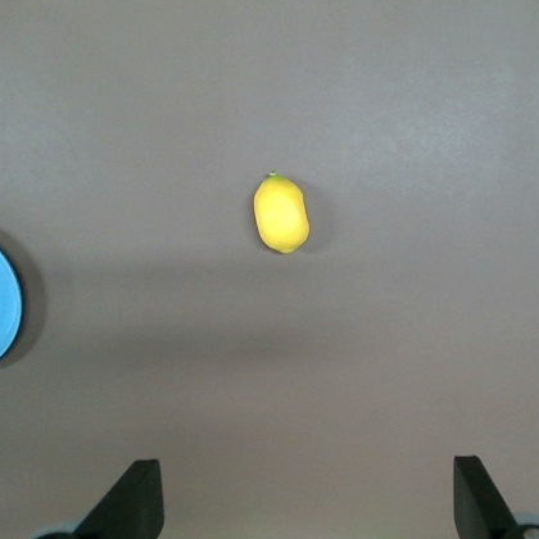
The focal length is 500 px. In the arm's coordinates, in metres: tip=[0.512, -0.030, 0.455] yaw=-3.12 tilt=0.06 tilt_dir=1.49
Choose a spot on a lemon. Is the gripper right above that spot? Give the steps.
Lemon: at (280, 211)
Spot straight below the gripper: (331, 266)
Error right in the image: about -0.053 m
Error up in the image: about 0.070 m
Image right, in the arm's axes = (cos(yaw), sin(yaw)) = (cos(-3.12), sin(-3.12)) = (-1.000, -0.022)
Image up, in the arm's axes = (-sin(yaw), cos(yaw)) = (0.022, -1.000)
Move = error right * image right + error up * image up = -0.053 * (-1.000, -0.022) + 0.070 * (0.022, -1.000) = (0.055, -0.069) m
Target = tip + move = (0.512, -0.030) + (0.055, -0.069) = (0.567, -0.099) m
Distance to move = sqrt(0.055^2 + (-0.069)^2) = 0.088 m
Lined up (within 0.02 m)? 0.088 >= 0.02, so no
